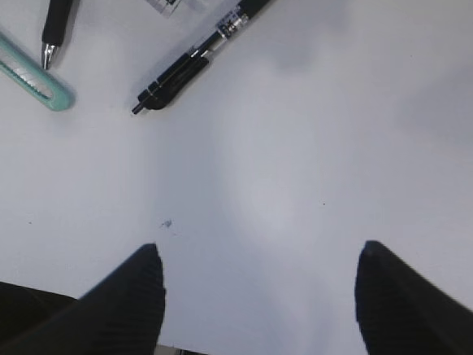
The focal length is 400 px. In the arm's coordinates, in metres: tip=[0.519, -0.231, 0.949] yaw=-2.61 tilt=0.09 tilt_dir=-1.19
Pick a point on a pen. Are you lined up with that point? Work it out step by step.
Pen: at (206, 47)
Where the gripper would land: (250, 130)
Error right in the image ~ -0.027 m
Error up in the image ~ 0.053 m
Image right, in the arm's axes = (cos(yaw), sin(yaw)) = (cos(-2.61), sin(-2.61)) = (-0.862, -0.507)
Image up, in the arm's axes = (-sin(yaw), cos(yaw)) = (0.507, -0.862)
Move = error right * image right + error up * image up = -0.027 * (-0.862, -0.507) + 0.053 * (0.507, -0.862) = (0.050, -0.032) m
Target = tip + move = (0.519, -0.231) + (0.050, -0.032) = (0.569, -0.263) m
Distance to move = sqrt(0.050**2 + (-0.032)**2) = 0.059 m
Lined up (within 0.02 m)? 0.059 >= 0.02, so no
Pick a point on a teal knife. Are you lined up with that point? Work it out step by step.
Teal knife: at (32, 71)
Where the gripper would land: (250, 130)
Error right in the image ~ -0.134 m
Error up in the image ~ 0.039 m
Image right, in the arm's axes = (cos(yaw), sin(yaw)) = (cos(-2.61), sin(-2.61)) = (-0.862, -0.507)
Image up, in the arm's axes = (-sin(yaw), cos(yaw)) = (0.507, -0.862)
Move = error right * image right + error up * image up = -0.134 * (-0.862, -0.507) + 0.039 * (0.507, -0.862) = (0.135, 0.034) m
Target = tip + move = (0.519, -0.231) + (0.135, 0.034) = (0.654, -0.197) m
Distance to move = sqrt(0.135**2 + 0.034**2) = 0.139 m
Lined up (within 0.02 m)? 0.139 >= 0.02, so no
